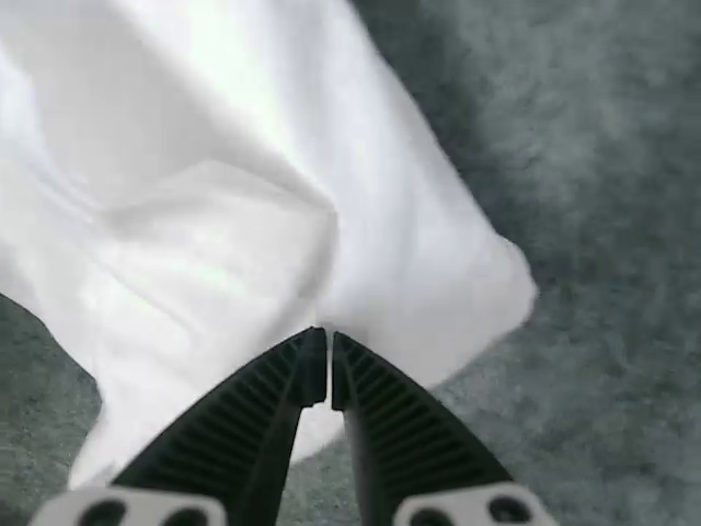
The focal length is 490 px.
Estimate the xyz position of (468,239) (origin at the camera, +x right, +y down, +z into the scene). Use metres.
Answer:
(0.030, -0.007, 0.136)

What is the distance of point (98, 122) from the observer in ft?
0.47

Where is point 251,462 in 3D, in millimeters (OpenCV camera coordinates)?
(-19, 35, 86)

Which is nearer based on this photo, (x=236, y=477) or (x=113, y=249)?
(x=236, y=477)

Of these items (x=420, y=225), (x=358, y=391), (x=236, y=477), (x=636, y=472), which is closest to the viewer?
(x=236, y=477)

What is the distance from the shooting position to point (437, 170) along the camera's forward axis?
0.13m

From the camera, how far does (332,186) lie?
134mm

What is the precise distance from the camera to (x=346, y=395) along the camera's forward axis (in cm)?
11.2

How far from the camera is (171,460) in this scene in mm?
83

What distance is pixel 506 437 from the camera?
0.19 m

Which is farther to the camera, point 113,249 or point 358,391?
point 113,249

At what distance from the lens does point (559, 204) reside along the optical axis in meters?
0.15

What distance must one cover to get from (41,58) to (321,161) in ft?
0.27

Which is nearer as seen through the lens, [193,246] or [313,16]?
[313,16]

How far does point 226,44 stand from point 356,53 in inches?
1.35

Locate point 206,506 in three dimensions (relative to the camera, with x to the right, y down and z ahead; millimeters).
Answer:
(-22, 35, 71)

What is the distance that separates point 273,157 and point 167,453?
7.9cm

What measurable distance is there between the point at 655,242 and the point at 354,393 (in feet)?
0.35

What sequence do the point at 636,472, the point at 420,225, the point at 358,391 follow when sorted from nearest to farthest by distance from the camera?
the point at 358,391 < the point at 420,225 < the point at 636,472

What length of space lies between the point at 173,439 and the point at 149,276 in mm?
77

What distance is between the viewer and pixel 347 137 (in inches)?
5.06

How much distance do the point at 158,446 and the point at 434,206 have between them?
87mm

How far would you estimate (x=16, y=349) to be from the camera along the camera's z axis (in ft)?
0.59
